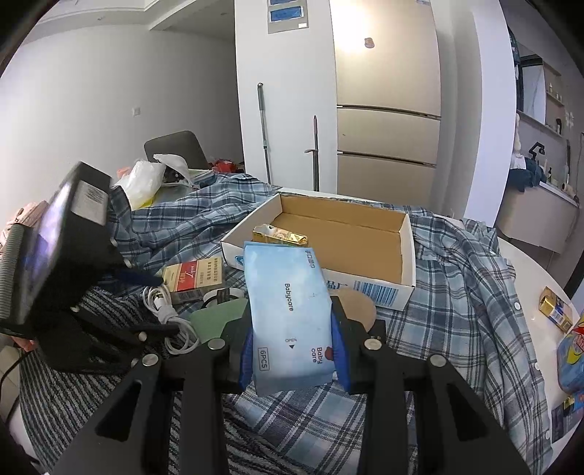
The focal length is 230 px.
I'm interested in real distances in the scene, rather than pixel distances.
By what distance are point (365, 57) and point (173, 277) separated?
1.153 m

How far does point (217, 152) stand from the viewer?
3.069m

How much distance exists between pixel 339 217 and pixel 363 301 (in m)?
0.218

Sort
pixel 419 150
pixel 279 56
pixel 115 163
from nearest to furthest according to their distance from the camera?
1. pixel 419 150
2. pixel 279 56
3. pixel 115 163

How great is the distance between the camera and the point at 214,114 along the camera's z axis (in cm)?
275.5

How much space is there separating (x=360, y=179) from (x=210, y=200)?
2.842 feet

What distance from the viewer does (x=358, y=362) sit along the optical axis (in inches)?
2.81

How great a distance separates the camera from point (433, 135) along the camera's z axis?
821mm

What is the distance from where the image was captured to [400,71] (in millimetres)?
716

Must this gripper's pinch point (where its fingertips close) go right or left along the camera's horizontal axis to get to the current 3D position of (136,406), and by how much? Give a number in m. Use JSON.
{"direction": "left", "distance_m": 0.047}

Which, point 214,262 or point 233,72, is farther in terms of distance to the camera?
point 233,72

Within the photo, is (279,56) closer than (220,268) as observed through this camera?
No

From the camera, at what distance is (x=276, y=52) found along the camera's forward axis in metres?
1.248

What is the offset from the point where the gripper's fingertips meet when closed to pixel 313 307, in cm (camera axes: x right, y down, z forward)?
(1.0, -0.6, -2.5)

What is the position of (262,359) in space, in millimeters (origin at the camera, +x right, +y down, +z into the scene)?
(-12, 51, 88)

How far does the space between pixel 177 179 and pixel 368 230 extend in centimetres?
48.1

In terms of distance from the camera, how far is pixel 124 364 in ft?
0.356

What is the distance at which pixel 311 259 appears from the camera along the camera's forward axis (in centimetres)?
12.7

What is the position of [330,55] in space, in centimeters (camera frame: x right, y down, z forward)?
(27.4, -132.2, 114.7)

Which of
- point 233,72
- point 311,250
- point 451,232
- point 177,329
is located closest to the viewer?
point 311,250

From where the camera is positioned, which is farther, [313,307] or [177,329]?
[177,329]

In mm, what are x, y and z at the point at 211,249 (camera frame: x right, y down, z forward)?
(-129, 8, 348)

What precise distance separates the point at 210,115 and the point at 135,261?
3.198 m

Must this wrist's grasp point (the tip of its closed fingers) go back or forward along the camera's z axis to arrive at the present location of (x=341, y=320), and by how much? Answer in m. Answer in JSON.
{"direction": "back", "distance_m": 0.033}

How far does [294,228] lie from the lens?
0.387 m

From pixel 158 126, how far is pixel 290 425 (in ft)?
9.659

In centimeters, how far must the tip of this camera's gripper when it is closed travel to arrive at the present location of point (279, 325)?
3.3
